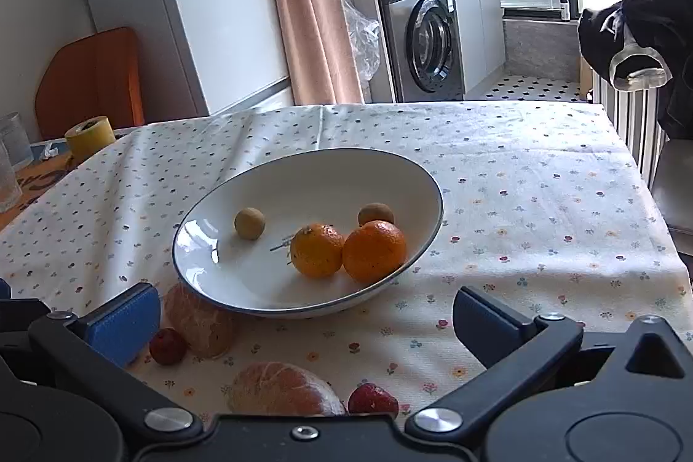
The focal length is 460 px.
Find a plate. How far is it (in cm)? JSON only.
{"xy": [390, 165], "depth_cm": 39.3}
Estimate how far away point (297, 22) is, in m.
1.370
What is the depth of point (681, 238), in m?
0.655
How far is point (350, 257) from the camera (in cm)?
30.0
